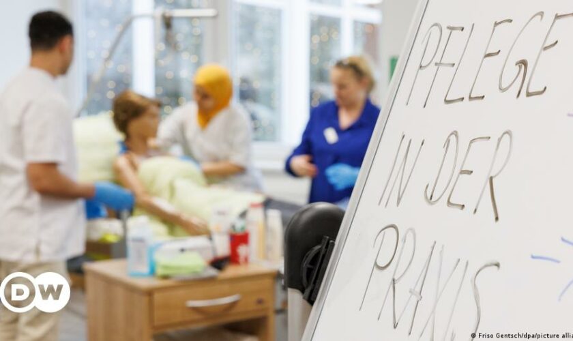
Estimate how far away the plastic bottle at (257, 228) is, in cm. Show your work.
Opposite edges: (255, 202), (259, 261)
Actual size ≈ 23.4 cm
Size in pixels = √((259 − 255)² + (261 − 202)²) = 59 px
Focal length ≈ 780 px
Depth = focal length × actual size ÷ size in pixels = 780 × 23.4 ÷ 59 = 309.4 cm
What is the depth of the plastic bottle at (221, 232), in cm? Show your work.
Opposite edges: (220, 207), (220, 257)
Actual size ≈ 18.7 cm
Size in pixels = 257 − 207 = 50 px
Depth = focal length × actual size ÷ size in pixels = 780 × 18.7 ÷ 50 = 291.7 cm
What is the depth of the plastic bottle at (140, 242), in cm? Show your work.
Opposite edges: (139, 215), (139, 276)
Actual size ≈ 20.9 cm
Size in pixels = 276 − 215 = 61 px
Depth = focal length × actual size ÷ size in pixels = 780 × 20.9 ÷ 61 = 267.2 cm
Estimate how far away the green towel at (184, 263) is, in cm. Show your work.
Opposite edges: (155, 267), (207, 264)
Actual size ≈ 17.7 cm
Size in pixels = √((207 − 155)² + (267 − 264)²) = 52 px
Depth = focal length × actual size ÷ size in pixels = 780 × 17.7 ÷ 52 = 265.5 cm
